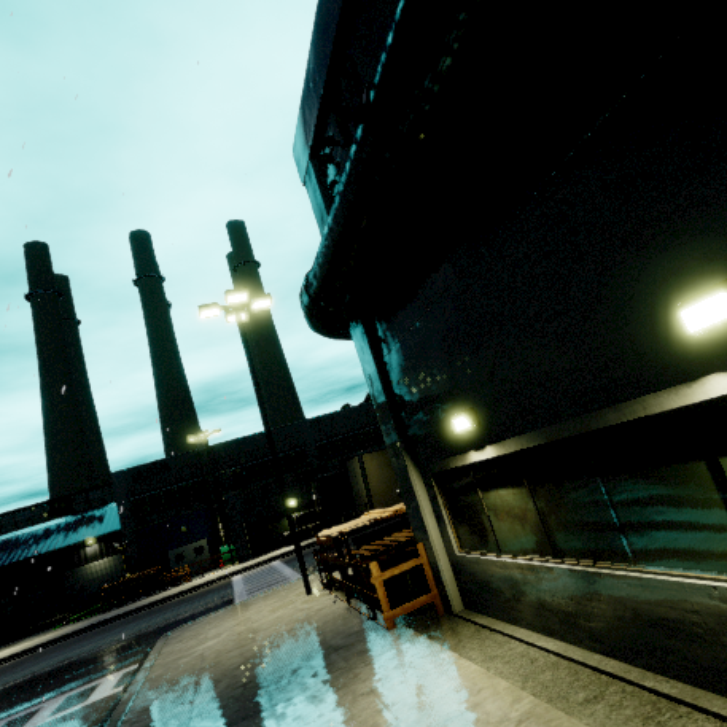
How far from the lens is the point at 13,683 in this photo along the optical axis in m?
22.0

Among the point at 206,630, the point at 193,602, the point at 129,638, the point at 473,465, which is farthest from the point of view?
the point at 193,602

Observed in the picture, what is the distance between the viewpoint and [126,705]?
11193 mm

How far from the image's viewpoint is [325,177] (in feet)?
37.8

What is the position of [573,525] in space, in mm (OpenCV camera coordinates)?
(2581, 1962, 6084)

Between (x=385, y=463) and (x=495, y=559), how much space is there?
15079mm

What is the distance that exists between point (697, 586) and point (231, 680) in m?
8.97

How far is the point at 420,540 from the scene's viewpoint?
10.4 meters

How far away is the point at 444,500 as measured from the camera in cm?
957

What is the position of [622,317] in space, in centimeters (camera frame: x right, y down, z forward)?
(239, -42, 444)

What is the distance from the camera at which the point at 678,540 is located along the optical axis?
4.61 meters

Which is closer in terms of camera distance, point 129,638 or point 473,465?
point 473,465

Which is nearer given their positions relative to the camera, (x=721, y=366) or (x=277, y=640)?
(x=721, y=366)

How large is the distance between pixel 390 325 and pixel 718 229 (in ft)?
22.2

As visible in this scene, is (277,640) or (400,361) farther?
(277,640)

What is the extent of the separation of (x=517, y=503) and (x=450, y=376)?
83.1 inches

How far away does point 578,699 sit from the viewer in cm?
540

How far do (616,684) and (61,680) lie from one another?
1982 cm

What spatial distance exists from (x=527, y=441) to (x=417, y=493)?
411 cm

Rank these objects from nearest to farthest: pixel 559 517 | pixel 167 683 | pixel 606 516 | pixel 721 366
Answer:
pixel 721 366 → pixel 606 516 → pixel 559 517 → pixel 167 683

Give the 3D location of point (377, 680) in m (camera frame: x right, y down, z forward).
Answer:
(0.26, 4.51, 7.58)

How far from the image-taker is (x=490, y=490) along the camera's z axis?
7853mm

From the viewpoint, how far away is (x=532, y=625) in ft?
24.1
